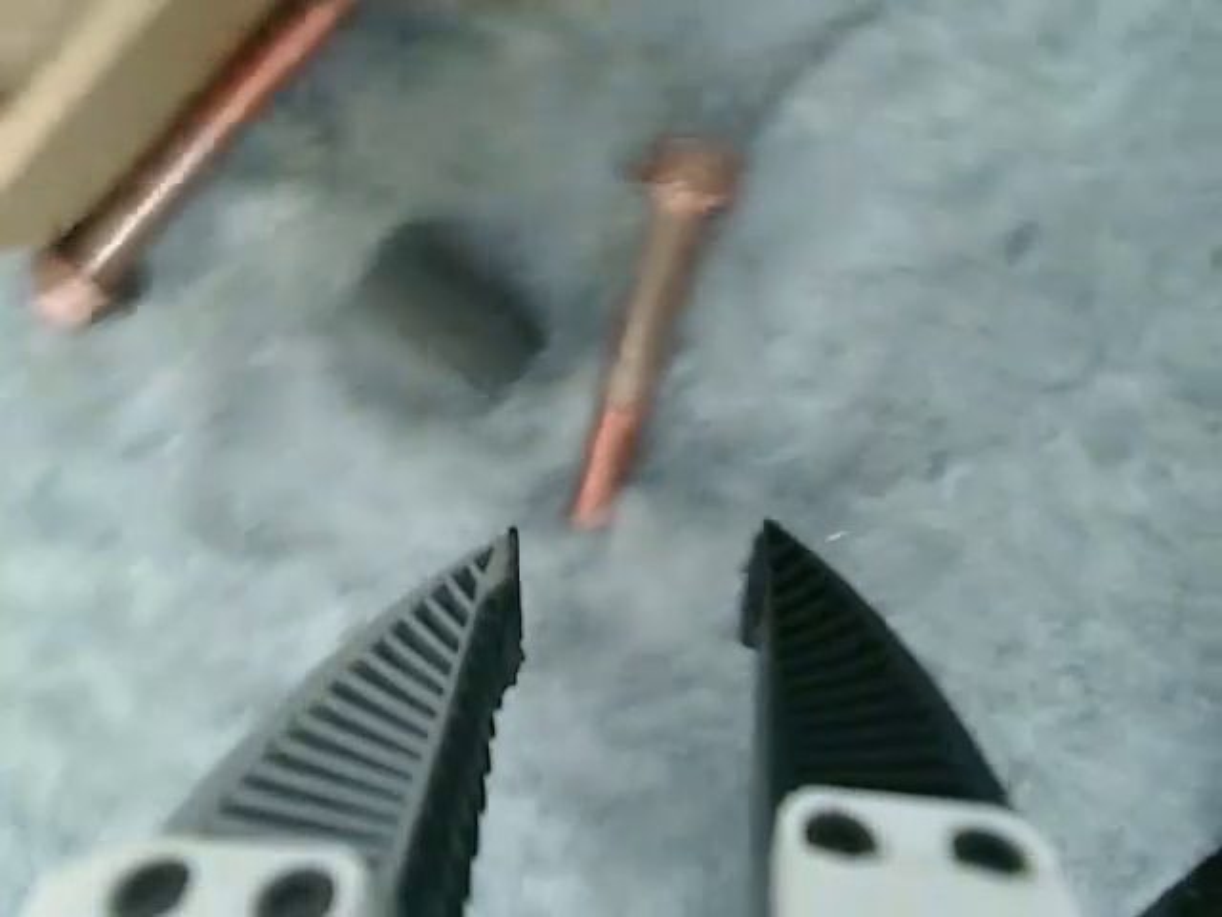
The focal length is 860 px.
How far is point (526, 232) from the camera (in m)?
0.168
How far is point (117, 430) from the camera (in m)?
0.188
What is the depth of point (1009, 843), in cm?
7.6
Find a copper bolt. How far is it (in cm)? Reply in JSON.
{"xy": [690, 176], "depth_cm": 16.1}
